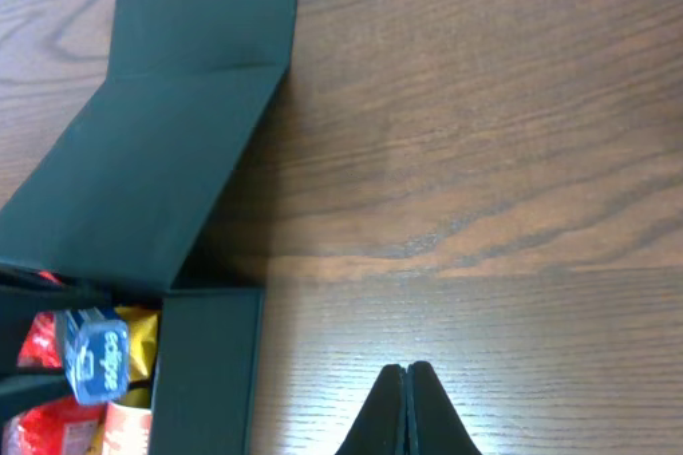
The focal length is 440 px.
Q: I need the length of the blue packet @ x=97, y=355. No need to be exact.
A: 5 cm.
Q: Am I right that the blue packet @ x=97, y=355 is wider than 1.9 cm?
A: Yes.
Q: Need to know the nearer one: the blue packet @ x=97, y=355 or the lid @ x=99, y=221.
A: The blue packet.
